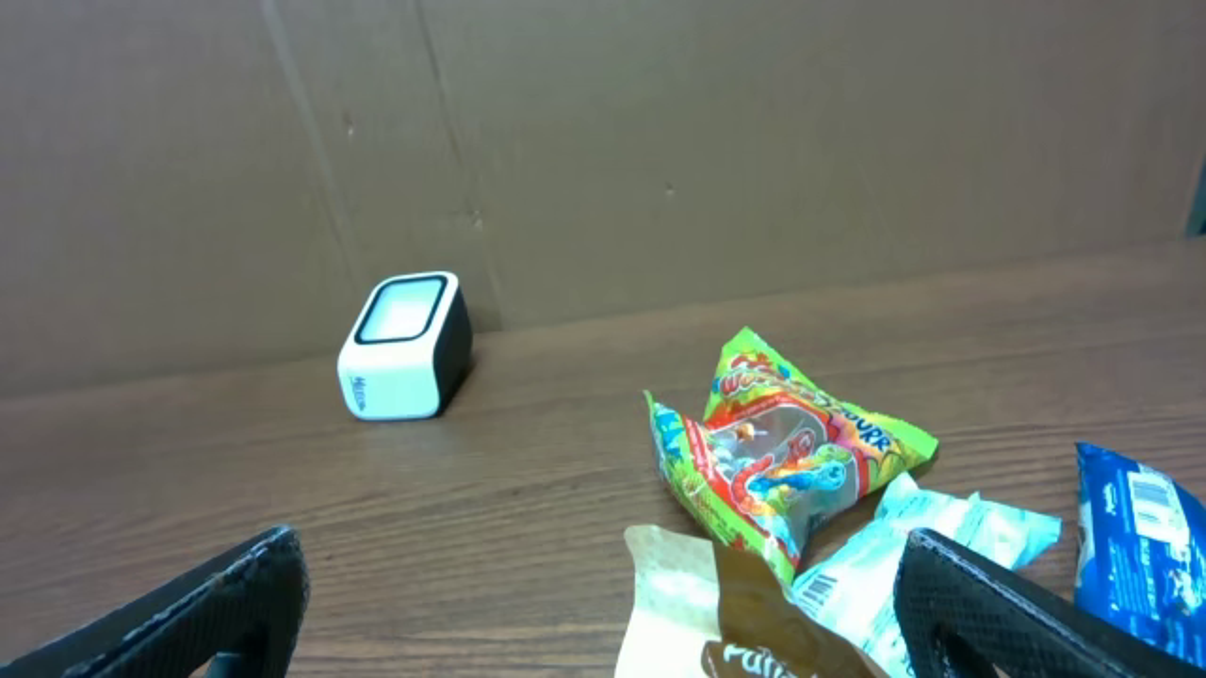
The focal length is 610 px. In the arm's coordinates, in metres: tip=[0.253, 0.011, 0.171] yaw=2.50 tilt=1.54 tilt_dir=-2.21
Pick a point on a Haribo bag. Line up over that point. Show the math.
Haribo bag: at (788, 452)
Spot straight below the gripper: below the image
Gap right in the image ≈ 0.077 m
Gap up in the image ≈ 0.191 m
Image right, in the arm's axes = (cos(yaw), sin(yaw)) = (cos(2.50), sin(2.50)) = (-0.801, 0.598)
Image up, in the arm's axes = (-sin(yaw), cos(yaw)) = (-0.598, -0.801)
Move = gap right · image right + gap up · image up = 0.077 · (-0.801, 0.598) + 0.191 · (-0.598, -0.801) = (-0.176, -0.107) m
New position = tip + move = (0.253, 0.011) + (-0.176, -0.107) = (0.077, -0.096) m
Distance to move = √((-0.176)² + (-0.107)²) = 0.206 m
Already lined up (within 0.02 m)? 0.206 ≥ 0.02, so no
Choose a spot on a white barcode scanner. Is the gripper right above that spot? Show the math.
White barcode scanner: at (404, 356)
Spot straight below the gripper: below the image
Gap right in the image ≈ -0.187 m
Gap up in the image ≈ 0.372 m
Image right, in the arm's axes = (cos(yaw), sin(yaw)) = (cos(2.50), sin(2.50)) = (-0.801, 0.598)
Image up, in the arm's axes = (-sin(yaw), cos(yaw)) = (-0.598, -0.801)
Move = gap right · image right + gap up · image up = -0.187 · (-0.801, 0.598) + 0.372 · (-0.598, -0.801) = (-0.073, -0.410) m
New position = tip + move = (0.253, 0.011) + (-0.073, -0.410) = (0.180, -0.399) m
Distance to move = √((-0.073)² + (-0.410)²) = 0.416 m
Lined up (within 0.02 m)? 0.416 ≥ 0.02, so no
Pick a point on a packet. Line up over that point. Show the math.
Packet: at (1140, 582)
Spot straight below the gripper: below the image
Gap right in the image ≈ 0.191 m
Gap up in the image ≈ 0.103 m
Image right, in the arm's axes = (cos(yaw), sin(yaw)) = (cos(2.50), sin(2.50)) = (-0.801, 0.598)
Image up, in the arm's axes = (-sin(yaw), cos(yaw)) = (-0.598, -0.801)
Move = gap right · image right + gap up · image up = 0.191 · (-0.801, 0.598) + 0.103 · (-0.598, -0.801) = (-0.215, 0.032) m
New position = tip + move = (0.253, 0.011) + (-0.215, 0.032) = (0.038, 0.043) m
Distance to move = √((-0.215)² + 0.032²) = 0.217 m
Already lined up (within 0.02 m)? 0.217 ≥ 0.02, so no
